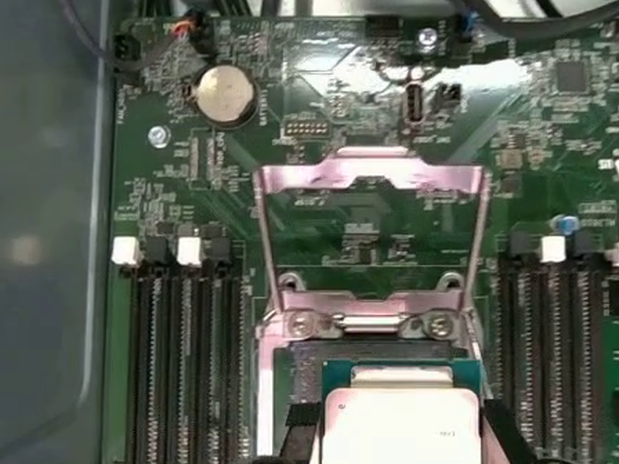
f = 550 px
Input: distance from camera to the coin battery?
Output: 0.188 meters from the camera.
